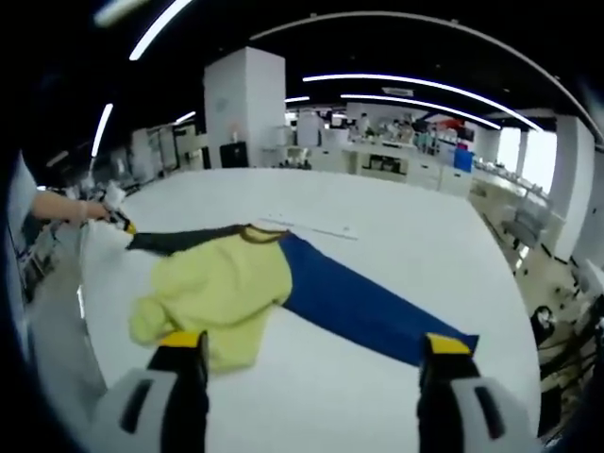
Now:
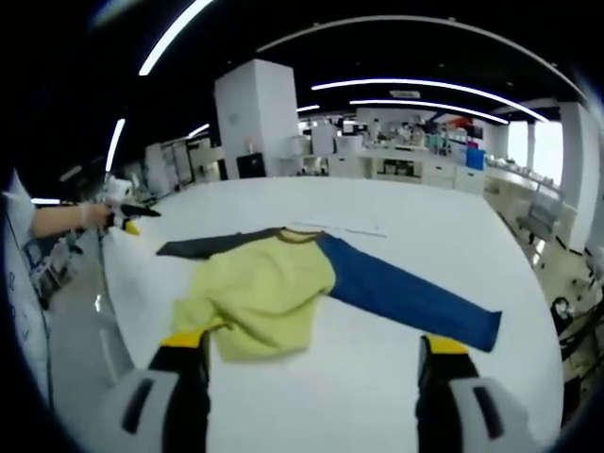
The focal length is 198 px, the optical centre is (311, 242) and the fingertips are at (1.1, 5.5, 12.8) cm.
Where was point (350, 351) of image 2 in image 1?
[298, 372]
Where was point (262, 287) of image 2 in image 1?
[215, 292]
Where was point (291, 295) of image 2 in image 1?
[242, 304]
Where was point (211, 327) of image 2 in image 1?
[164, 333]
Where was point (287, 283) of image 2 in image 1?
[241, 289]
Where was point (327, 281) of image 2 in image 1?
[283, 289]
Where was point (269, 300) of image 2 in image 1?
[218, 308]
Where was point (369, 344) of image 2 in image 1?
[319, 366]
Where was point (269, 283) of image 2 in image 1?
[223, 288]
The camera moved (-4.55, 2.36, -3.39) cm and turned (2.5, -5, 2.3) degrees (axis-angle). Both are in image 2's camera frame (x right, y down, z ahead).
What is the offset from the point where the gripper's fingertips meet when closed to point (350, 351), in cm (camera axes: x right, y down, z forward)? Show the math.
In image 1: (298, 372)
Lens distortion: too large to triangulate
Estimated depth ≈ 23.8 cm
Right of the camera ≈ 5.4 cm
Down from the camera ≈ 14.9 cm
From the fingertips = (right, down, depth) - fingertips = (5.4, 14.9, 23.8) - (1.1, 5.5, 12.8) = (4.3, 9.4, 11.0) cm
Is that point where the fingertips would close? no
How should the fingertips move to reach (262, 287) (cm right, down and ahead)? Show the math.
In image 1: (215, 292)
Lens distortion: too large to triangulate
Estimated depth ≈ 34.9 cm
Right of the camera ≈ -8.9 cm
Down from the camera ≈ 8.2 cm
From the fingertips = (right, down, depth) - fingertips = (-8.9, 8.2, 34.9) - (1.1, 5.5, 12.8) = (-10.0, 2.7, 22.1) cm
Is that point where the fingertips would close? no
